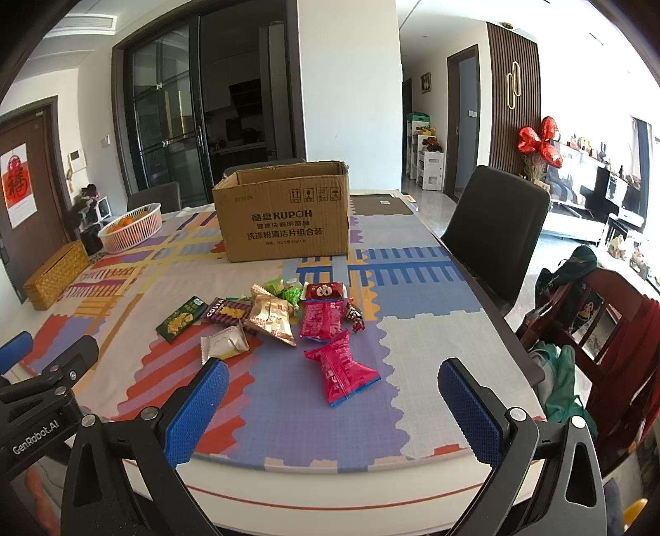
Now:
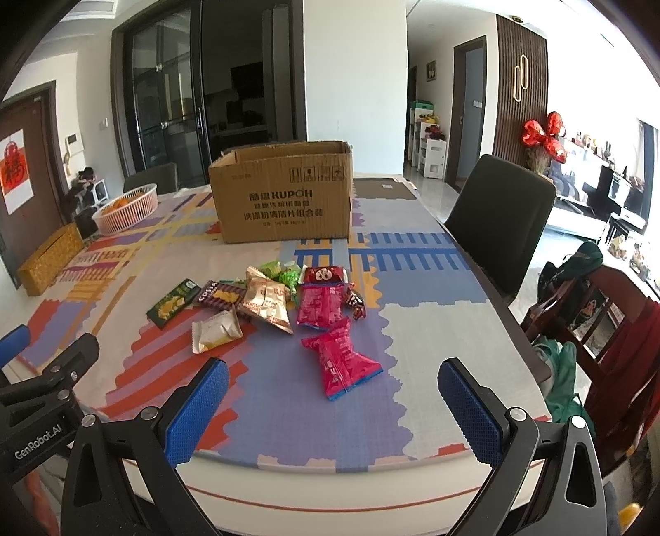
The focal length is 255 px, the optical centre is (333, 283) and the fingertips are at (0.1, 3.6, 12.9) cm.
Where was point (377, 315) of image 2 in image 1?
[375, 327]
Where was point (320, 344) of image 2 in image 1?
[322, 355]
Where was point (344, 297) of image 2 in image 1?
[344, 312]
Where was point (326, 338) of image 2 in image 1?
[328, 349]
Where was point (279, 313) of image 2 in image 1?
[283, 328]
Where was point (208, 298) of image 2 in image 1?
[215, 314]
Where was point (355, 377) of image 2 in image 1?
[354, 385]
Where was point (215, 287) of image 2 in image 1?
[222, 304]
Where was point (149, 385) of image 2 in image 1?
[159, 396]
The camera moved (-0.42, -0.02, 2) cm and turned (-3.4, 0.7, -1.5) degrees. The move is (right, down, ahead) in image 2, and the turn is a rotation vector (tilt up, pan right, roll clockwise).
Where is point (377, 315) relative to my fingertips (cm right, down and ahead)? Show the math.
In image 1: (375, 327)
Lens distortion: small
Corrected for the turn = (375, 327) rotated by (3.4, -0.7, 1.5) degrees = (371, 313)
Disparity in x = 371 - 377 = -6 px, too small to triangulate
Depth ≈ 29.8 cm
Right of the camera = (x - centre x) · depth / focal length = (377 - 333) · 29.8 / 255 = 5.1 cm
Down from the camera = (y - centre y) · depth / focal length = (315 - 283) · 29.8 / 255 = 3.7 cm
From the fingertips = (right, down, depth) - fingertips = (5.1, 3.7, 29.8) - (0.1, 3.6, 12.9) = (5.0, 0.1, 16.9) cm
Would the fingertips close on that exact spot? no
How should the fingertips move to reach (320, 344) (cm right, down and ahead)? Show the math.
In image 1: (322, 355)
Lens distortion: small
Corrected for the turn = (322, 355) rotated by (3.4, -0.7, 1.5) degrees = (317, 339)
Disparity in y = 339 - 344 = -5 px, too small to triangulate
Depth ≈ 23.5 cm
Right of the camera = (x - centre x) · depth / focal length = (320 - 333) · 23.5 / 255 = -1.2 cm
Down from the camera = (y - centre y) · depth / focal length = (344 - 283) · 23.5 / 255 = 5.6 cm
From the fingertips = (right, down, depth) - fingertips = (-1.2, 5.6, 23.5) - (0.1, 3.6, 12.9) = (-1.3, 2.0, 10.6) cm
Would the fingertips close on that exact spot? no
